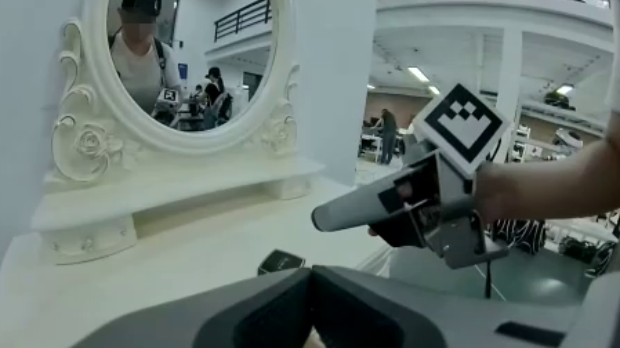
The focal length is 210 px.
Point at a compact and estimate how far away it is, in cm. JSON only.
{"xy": [279, 261], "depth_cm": 33.5}
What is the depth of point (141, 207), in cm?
31.1
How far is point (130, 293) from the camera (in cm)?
22.6
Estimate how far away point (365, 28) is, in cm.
95.6
